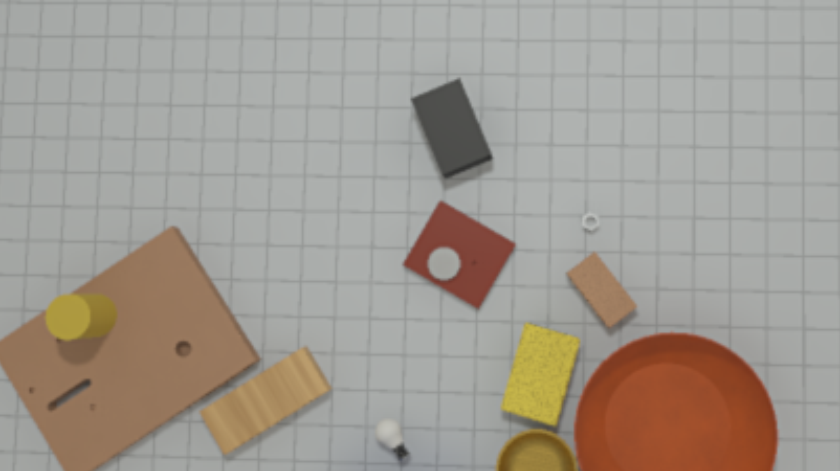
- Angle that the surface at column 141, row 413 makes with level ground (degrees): 0
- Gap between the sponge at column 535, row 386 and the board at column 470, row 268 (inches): 1.8
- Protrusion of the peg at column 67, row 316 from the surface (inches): 2.2
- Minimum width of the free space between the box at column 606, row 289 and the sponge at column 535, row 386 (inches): 1.1
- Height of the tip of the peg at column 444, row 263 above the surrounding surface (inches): 0.3
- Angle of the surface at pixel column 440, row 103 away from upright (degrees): 90
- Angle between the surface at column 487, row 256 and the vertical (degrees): 89
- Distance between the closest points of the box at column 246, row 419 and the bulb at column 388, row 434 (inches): 2.3
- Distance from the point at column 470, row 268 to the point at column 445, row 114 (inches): 6.0
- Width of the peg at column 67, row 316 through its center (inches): 1.7
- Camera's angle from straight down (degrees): 8
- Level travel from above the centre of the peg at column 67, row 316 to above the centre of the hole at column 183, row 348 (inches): 3.7
